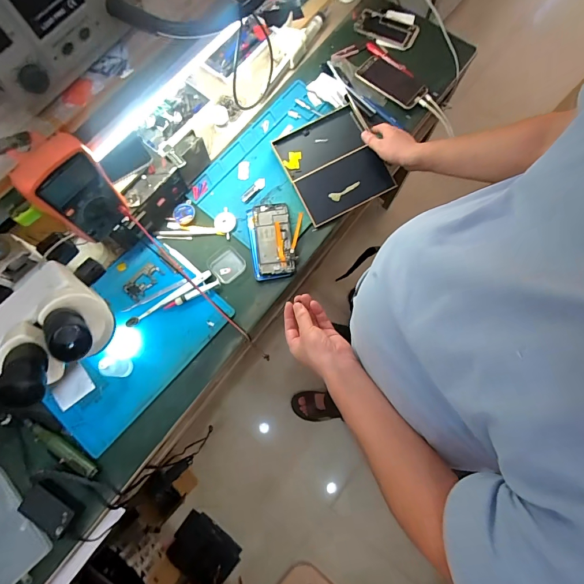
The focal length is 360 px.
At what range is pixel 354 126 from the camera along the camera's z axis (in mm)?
731

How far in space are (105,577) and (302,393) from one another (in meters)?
0.80

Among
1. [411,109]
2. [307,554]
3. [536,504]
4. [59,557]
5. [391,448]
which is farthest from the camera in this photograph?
[307,554]

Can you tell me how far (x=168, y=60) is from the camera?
0.51 m

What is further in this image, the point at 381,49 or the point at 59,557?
the point at 381,49

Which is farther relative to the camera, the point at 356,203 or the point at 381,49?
the point at 381,49

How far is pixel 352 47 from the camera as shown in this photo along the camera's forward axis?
81.6 cm

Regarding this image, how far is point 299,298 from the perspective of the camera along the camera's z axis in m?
0.55

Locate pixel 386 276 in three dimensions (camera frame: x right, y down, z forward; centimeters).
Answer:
(10.9, -1.8, 41.2)

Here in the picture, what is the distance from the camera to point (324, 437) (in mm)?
1404

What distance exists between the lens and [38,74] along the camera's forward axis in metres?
0.40

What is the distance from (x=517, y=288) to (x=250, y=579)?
1397mm

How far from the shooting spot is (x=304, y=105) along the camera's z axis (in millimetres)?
778

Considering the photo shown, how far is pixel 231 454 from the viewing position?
4.324 feet

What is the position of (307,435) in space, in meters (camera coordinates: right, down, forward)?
(0.062, 0.562, 1.399)

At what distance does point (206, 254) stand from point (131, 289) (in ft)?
0.52

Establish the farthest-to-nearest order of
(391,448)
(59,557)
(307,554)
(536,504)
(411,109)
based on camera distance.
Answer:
(307,554)
(411,109)
(59,557)
(391,448)
(536,504)

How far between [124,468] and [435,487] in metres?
0.50

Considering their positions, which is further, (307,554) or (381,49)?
(307,554)

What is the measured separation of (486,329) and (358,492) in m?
1.34

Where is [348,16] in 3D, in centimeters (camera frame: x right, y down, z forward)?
(13.3, -64.5, 83.6)

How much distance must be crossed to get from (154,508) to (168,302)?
846 millimetres

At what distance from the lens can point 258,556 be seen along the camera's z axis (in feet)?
4.07
